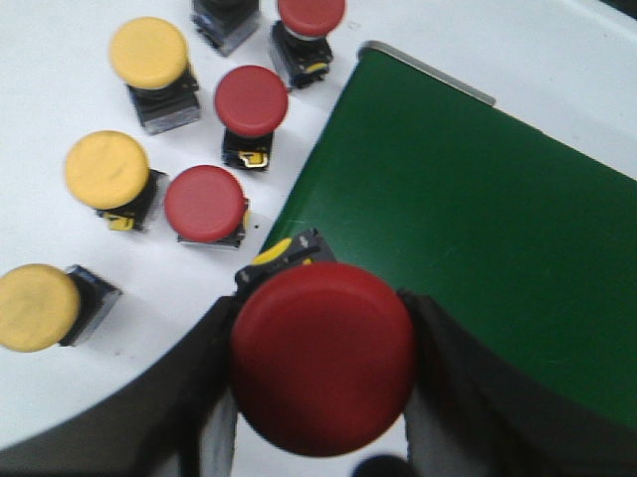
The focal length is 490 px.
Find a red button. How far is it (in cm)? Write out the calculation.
Pixel: (323, 342)
Opposite edges: (322, 262), (322, 455)
Apparent size = 455 - 262 = 193 px
Physical size: about 3.9 cm
Depth = focal length * physical size / apparent size = 490 * 3.9 / 193 = 9.9 cm
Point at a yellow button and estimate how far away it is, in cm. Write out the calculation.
Pixel: (38, 293)
Opposite edges: (40, 264), (40, 349)
Apparent size = 349 - 264 = 85 px
Physical size: about 3.7 cm
Depth = focal length * physical size / apparent size = 490 * 3.7 / 85 = 21.3 cm
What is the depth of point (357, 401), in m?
0.099
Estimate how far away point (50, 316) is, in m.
0.215
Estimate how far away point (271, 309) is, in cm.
9.9
